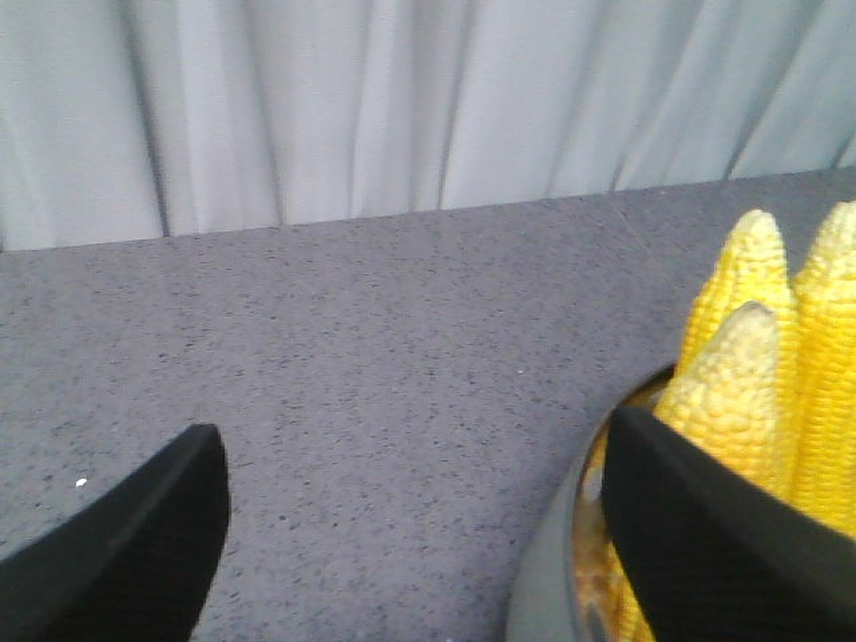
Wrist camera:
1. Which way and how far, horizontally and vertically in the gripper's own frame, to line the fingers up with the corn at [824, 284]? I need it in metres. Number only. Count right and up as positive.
(0.167, -0.023)
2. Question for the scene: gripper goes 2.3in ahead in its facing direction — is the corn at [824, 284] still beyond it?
Yep.
